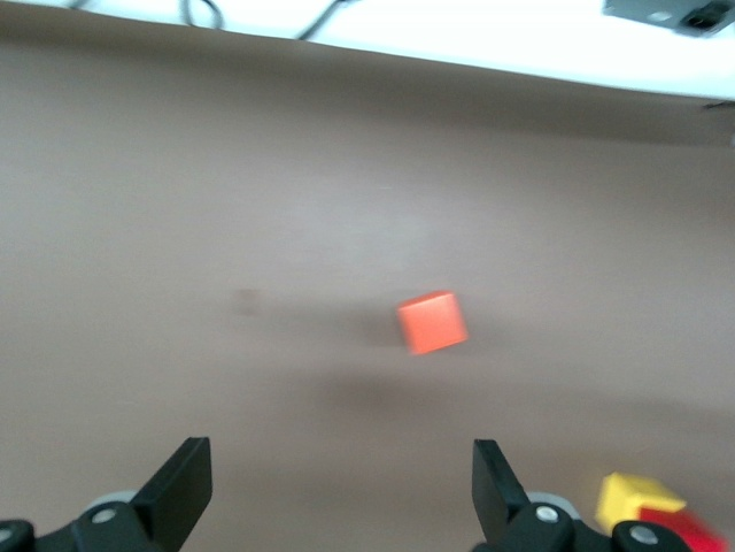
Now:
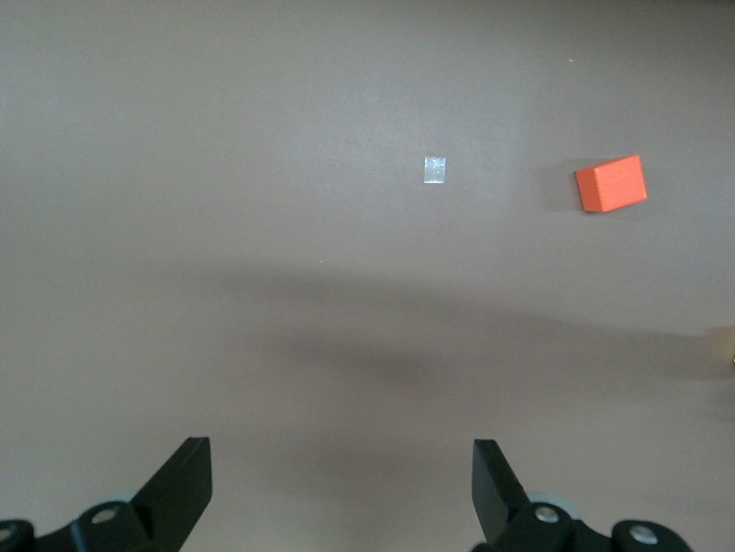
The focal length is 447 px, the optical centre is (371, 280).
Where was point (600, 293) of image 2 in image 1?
[442, 437]
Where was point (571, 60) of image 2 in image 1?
[387, 188]
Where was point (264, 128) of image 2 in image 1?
[68, 261]
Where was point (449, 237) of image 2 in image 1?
[269, 375]
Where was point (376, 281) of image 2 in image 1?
[191, 423]
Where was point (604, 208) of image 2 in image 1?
[422, 350]
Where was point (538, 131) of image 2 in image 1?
[357, 262]
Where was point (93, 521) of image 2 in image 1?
on the gripper
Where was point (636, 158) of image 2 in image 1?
[452, 295]
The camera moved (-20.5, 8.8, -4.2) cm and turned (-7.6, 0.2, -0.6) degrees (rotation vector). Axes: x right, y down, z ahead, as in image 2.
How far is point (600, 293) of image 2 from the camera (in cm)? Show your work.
Same point in image 1: (442, 437)
Lens distortion: small
With the camera's turn undone = (442, 437) rotated by (7.6, -0.2, 0.6) degrees = (437, 374)
Disparity in x = 437 − 600 = -163 px
Pixels from centre = 437 − 371 = 66 px
Depth = (focal length × move right − pixels from centre × move ahead) ÷ disparity = (447 × (-20.5) − 66 × (-4.2)) ÷ (-163) = (-9163.5 − (-277.2)) ÷ (-163) = -8886.3 ÷ (-163) = 54.5 cm
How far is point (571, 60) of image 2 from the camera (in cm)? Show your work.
Same point in image 1: (387, 188)
Lens distortion: small
With the camera's turn undone = (387, 188) rotated by (7.6, -0.2, 0.6) degrees = (387, 124)
Disparity in x = 387 − 571 = -184 px
Pixels from centre = 387 − 371 = 16 px
Depth = (focal length × move right − pixels from centre × move ahead) ÷ disparity = (447 × (-20.5) − 16 × (-4.2)) ÷ (-184) = (-9163.5 − (-67.2)) ÷ (-184) = -9096.3 ÷ (-184) = 49.4 cm
